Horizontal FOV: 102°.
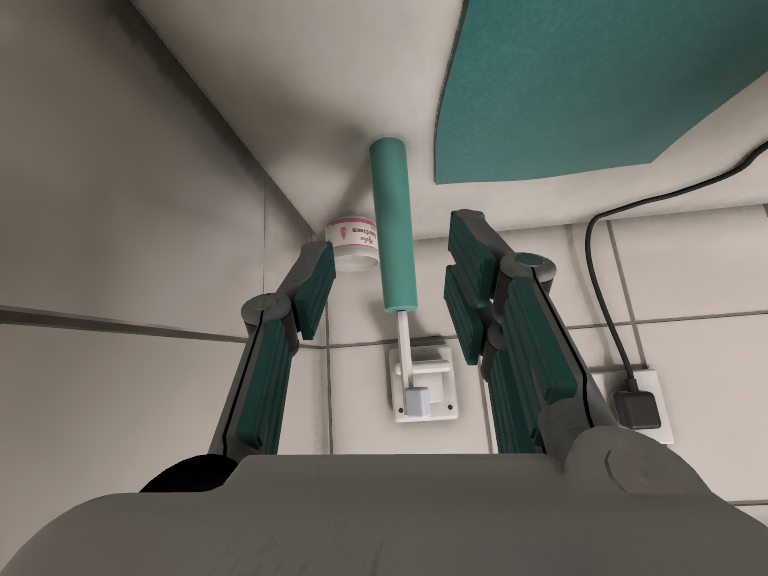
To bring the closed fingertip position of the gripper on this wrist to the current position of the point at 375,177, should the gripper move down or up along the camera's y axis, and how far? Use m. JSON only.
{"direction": "up", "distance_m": 0.078}

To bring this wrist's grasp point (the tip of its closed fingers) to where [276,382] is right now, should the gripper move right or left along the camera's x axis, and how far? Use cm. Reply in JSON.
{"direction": "left", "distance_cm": 3.0}

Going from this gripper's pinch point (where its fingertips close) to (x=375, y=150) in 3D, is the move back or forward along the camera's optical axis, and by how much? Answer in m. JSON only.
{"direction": "forward", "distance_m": 0.105}

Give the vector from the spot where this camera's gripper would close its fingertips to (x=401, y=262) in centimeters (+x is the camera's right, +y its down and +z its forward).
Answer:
(0.9, -1.3, 8.4)

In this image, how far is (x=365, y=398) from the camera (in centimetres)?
41.0

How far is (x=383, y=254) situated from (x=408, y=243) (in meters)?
0.019

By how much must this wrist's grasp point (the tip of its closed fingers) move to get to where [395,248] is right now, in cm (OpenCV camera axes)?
(0.5, -2.2, 8.6)

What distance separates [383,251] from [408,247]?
18 mm

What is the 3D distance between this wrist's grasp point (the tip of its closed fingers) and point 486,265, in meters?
0.046

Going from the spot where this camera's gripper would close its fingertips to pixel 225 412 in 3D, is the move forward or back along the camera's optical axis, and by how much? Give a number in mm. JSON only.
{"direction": "back", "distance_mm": 62}

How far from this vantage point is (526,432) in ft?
0.238

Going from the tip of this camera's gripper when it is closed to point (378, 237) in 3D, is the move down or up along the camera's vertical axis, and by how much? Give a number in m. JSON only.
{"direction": "up", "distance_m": 0.032}

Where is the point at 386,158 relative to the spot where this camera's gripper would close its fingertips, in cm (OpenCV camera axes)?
(-0.1, -9.1, 10.0)

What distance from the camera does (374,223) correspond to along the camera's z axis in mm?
372

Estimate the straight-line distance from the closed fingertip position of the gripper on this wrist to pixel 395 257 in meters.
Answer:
0.086

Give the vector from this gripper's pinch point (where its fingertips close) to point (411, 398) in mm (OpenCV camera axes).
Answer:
(15, 76, 69)

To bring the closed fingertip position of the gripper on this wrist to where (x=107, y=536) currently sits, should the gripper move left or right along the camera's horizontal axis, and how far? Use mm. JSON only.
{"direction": "left", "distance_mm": 31}

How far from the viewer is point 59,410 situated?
111 millimetres

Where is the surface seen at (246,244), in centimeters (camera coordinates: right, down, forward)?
(-11.2, -3.5, 25.4)

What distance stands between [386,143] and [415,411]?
0.190 metres
